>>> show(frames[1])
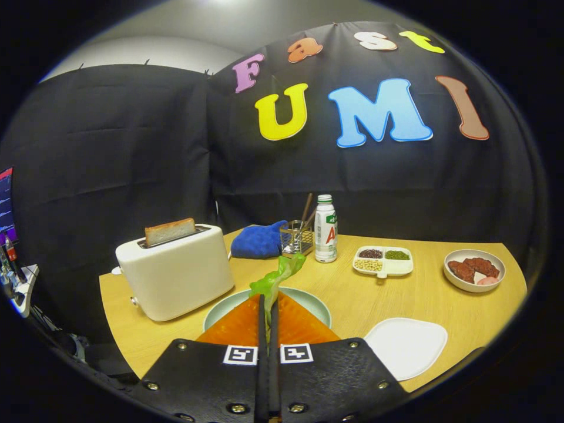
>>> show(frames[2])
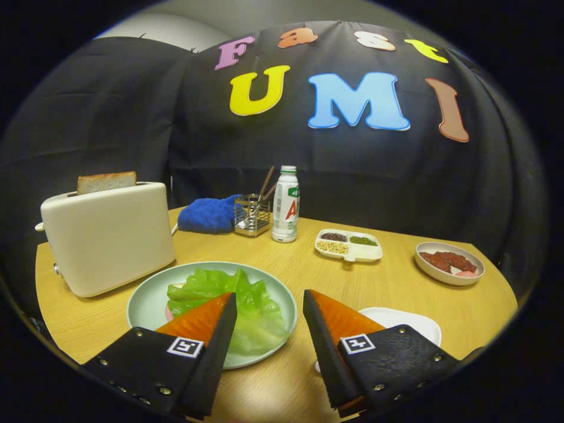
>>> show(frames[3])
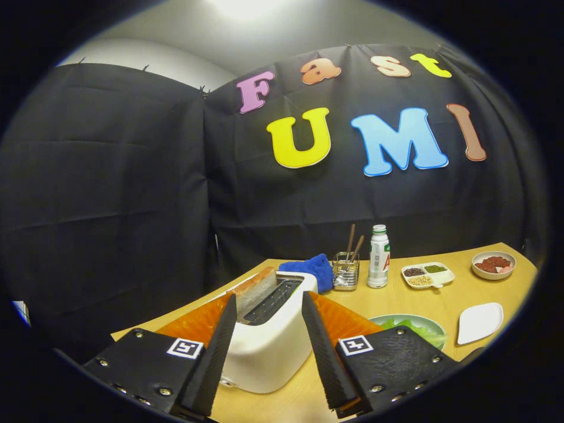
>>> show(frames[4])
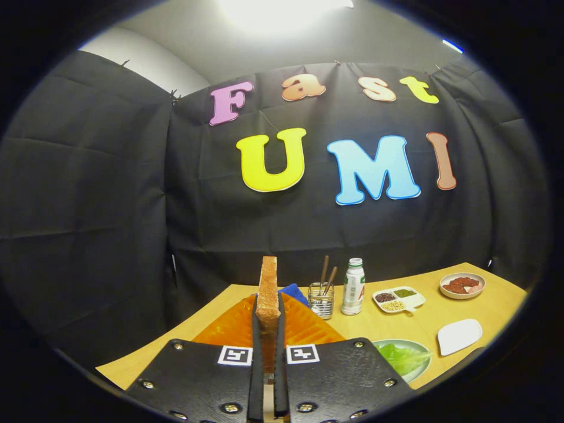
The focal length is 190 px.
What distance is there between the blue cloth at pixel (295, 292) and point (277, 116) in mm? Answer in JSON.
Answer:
{"value_mm": 818}
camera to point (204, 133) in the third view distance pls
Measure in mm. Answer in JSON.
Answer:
{"value_mm": 1044}
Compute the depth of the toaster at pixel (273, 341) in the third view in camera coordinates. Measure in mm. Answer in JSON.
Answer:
{"value_mm": 144}
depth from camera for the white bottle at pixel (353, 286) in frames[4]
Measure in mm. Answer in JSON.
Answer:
{"value_mm": 459}
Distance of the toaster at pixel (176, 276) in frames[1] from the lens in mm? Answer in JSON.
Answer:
{"value_mm": 279}
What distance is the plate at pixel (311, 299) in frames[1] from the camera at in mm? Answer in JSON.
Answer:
{"value_mm": 317}
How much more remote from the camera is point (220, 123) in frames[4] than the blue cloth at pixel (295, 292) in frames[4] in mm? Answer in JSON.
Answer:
{"value_mm": 300}
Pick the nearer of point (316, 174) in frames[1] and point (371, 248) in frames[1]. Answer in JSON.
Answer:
{"value": "point (371, 248) in frames[1]"}
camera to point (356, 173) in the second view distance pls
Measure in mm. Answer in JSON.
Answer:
{"value_mm": 592}
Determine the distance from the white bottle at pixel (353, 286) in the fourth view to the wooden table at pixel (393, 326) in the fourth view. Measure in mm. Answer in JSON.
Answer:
{"value_mm": 192}
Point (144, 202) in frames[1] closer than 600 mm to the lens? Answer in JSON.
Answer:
{"value": false}
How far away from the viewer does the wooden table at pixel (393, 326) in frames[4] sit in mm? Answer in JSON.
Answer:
{"value_mm": 365}
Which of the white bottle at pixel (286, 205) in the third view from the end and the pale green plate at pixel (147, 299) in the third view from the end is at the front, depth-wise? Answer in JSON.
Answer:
{"value": "pale green plate"}
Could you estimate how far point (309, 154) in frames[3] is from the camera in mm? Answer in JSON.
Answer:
{"value_mm": 768}
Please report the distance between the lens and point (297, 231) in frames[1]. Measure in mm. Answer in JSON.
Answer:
{"value_mm": 553}
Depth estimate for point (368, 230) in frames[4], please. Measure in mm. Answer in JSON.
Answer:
{"value_mm": 682}
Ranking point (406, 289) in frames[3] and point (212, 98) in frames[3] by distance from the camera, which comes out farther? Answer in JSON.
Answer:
{"value": "point (212, 98) in frames[3]"}
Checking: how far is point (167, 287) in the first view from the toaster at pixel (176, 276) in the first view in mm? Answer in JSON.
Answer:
{"value_mm": 30}
